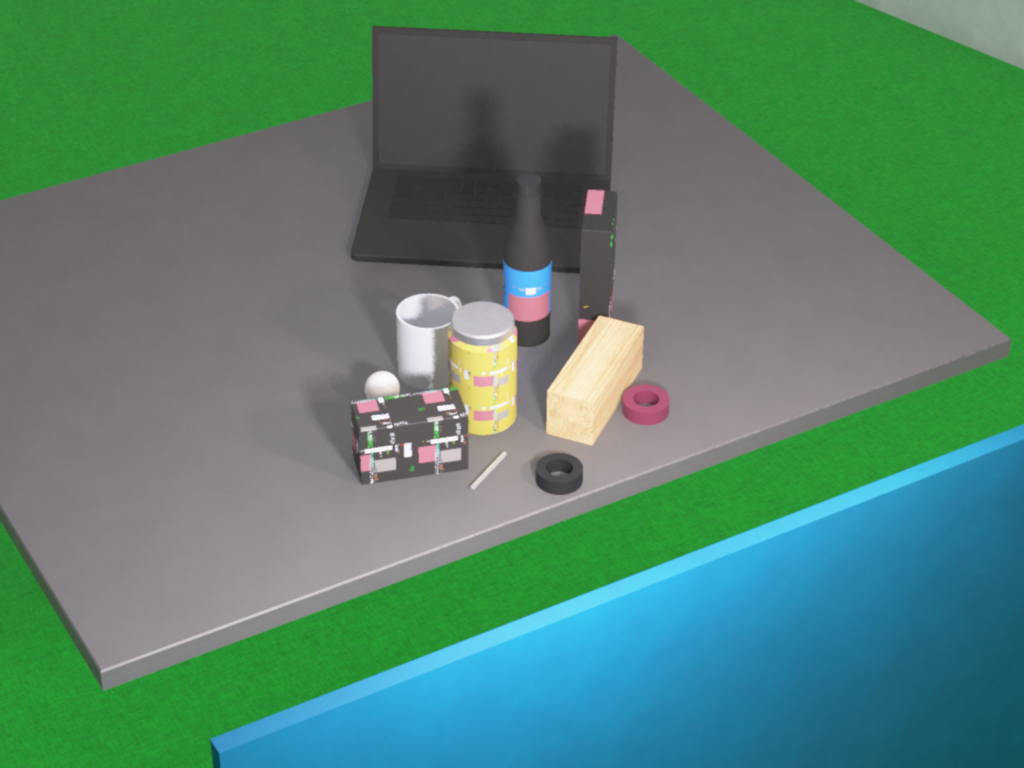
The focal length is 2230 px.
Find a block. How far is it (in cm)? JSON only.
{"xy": [594, 380], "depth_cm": 268.2}
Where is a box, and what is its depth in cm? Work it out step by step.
Location: (409, 435)
Edge pixels: (352, 444), (467, 427)
Apparent size = sqrt((467 - 352)^2 + (444 - 427)^2) = 116 px
Actual size: about 13.5 cm
Distance = focal length * actual size / apparent size = 2230 * 13.5 / 116 = 259.5 cm
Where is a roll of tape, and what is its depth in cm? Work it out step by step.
Location: (645, 412)
Edge pixels: (622, 405), (669, 405)
Apparent size = 669 - 622 = 47 px
Actual size: about 5.7 cm
Distance = focal length * actual size / apparent size = 2230 * 5.7 / 47 = 270.4 cm
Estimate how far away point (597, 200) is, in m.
2.788
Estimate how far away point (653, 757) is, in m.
2.317
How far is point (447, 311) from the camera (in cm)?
278.4
